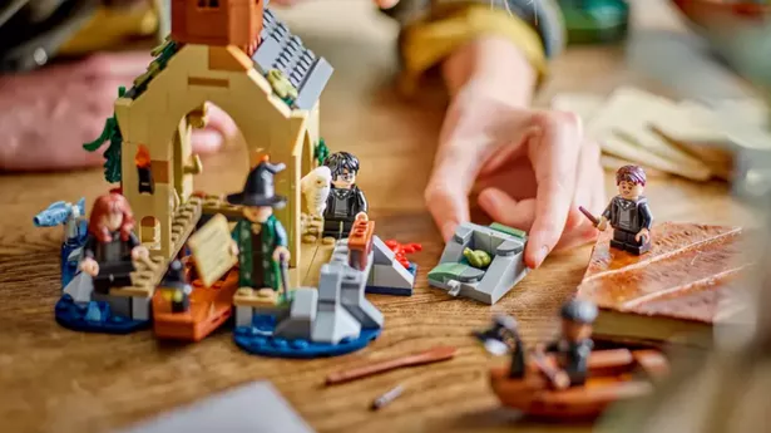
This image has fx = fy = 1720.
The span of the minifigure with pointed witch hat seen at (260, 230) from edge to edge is 0.8 inches.
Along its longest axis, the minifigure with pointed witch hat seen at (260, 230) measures 2.1 inches.
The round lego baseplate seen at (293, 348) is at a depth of 26.3 inches.
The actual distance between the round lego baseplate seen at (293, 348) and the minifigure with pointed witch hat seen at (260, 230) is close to 1.9 inches.
